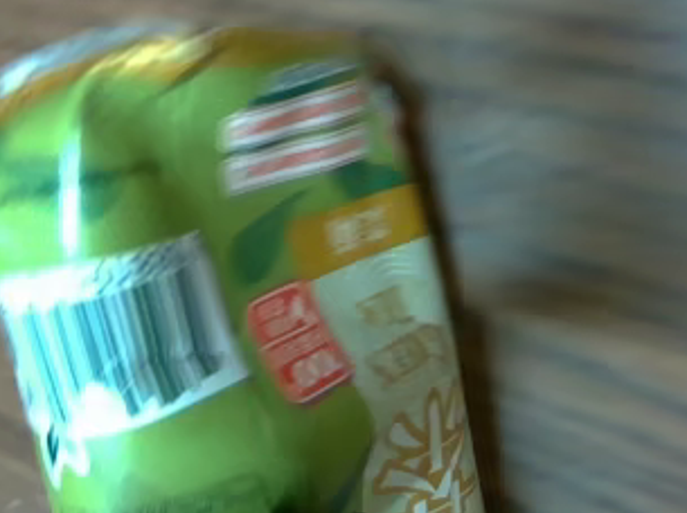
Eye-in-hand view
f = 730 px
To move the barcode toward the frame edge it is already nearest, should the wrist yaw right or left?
Right.
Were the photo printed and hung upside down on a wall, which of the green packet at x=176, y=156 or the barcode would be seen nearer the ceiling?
The barcode.
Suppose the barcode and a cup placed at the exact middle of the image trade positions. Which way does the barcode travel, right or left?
Right.
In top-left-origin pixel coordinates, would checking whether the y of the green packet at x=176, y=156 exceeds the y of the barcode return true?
No.
